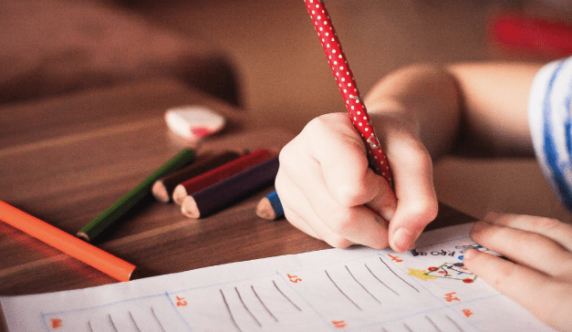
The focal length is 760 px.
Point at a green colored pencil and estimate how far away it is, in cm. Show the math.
Position in the image: (133, 197)
Edge pixels: (80, 237), (192, 150)
Span in the image = √((192 - 80)² + (237 - 150)²) = 142 px
True span ≈ 6.2 cm
Distance = focal length · true span / span in the image = 760 · 6.2 / 142 = 33.2 cm
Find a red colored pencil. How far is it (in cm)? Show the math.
Position in the image: (220, 173)
Edge pixels: (172, 196), (274, 151)
Span in the image = √((274 - 172)² + (196 - 151)²) = 111 px
True span ≈ 5.1 cm
Distance = focal length · true span / span in the image = 760 · 5.1 / 111 = 34.9 cm
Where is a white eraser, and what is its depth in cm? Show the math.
Position in the image: (193, 121)
Edge pixels: (165, 119), (223, 123)
Span in the image = √((223 - 165)² + (123 - 119)²) = 58 px
True span ≈ 3.3 cm
Distance = focal length · true span / span in the image = 760 · 3.3 / 58 = 43.2 cm
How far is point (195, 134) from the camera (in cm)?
42.5
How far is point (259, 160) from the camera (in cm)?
36.9
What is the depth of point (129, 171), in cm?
38.0
